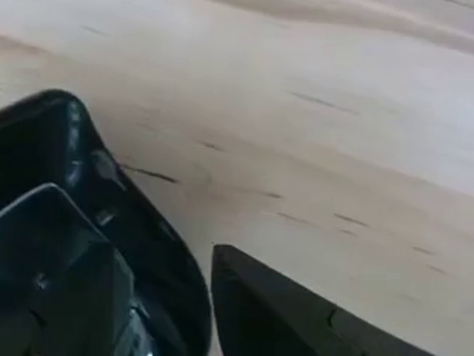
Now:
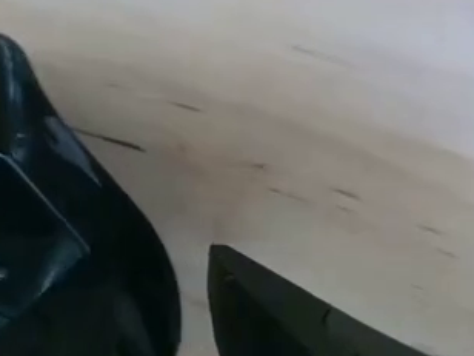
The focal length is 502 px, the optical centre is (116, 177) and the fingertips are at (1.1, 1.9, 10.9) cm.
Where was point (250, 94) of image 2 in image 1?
[265, 135]
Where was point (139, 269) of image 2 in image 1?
[174, 283]
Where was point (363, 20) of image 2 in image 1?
[363, 75]
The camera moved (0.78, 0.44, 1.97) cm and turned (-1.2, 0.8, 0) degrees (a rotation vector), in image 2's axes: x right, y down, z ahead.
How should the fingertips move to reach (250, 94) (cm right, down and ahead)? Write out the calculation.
Match in image 1: (265, 135)
Lens distortion: small
Without the rotation = (265, 135) rotated by (1.2, -0.8, 0) degrees = (258, 125)
Parallax in y = 125 − 94 = 31 px
Pixels from centre = 125 − 177 = -52 px
Depth = (focal length × move down − pixels from centre × move ahead) ÷ parallax = (502 × 0.44 − (-52) × 1.97) ÷ 31 = (220.88 − (-102.44)) ÷ 31 = 323.32 ÷ 31 = 10.4 cm
Right of the camera = (x − centre x) × depth ÷ focal length = (250 − 116) × 10.4 ÷ 502 = 2.8 cm
Down from the camera = (y − centre y) × depth ÷ focal length = (94 − 177) × 10.4 ÷ 502 = -1.7 cm
Offset = (right, down, depth) − fingertips = (2.8, -1.7, 10.4) − (1.1, 1.9, 10.9) = (1.7, -3.6, -0.5) cm
Between the fingers? no
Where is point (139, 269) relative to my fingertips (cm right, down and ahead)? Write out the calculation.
Match in image 1: (174, 283)
Lens distortion: small
Without the rotation = (174, 283) rotated by (1.2, -0.8, 0) degrees = (167, 272)
Parallax in x = 167 − 139 = 28 px
Pixels from centre = 167 − 116 = 51 px
Depth = (focal length × move right − pixels from centre × move ahead) ÷ parallax = (502 × 0.78 − 51 × 1.97) ÷ 28 = (391.56 − 100.47) ÷ 28 = 291.09 ÷ 28 = 10.4 cm
Right of the camera = (x − centre x) × depth ÷ focal length = (139 − 116) × 10.4 ÷ 502 = 0.5 cm
Down from the camera = (y − centre y) × depth ÷ focal length = (269 − 177) × 10.4 ÷ 502 = 1.9 cm
Offset = (right, down, depth) − fingertips = (0.5, 1.9, 10.4) − (1.1, 1.9, 10.9) = (-0.6, 0.0, -0.5) cm
Between the fingers? yes
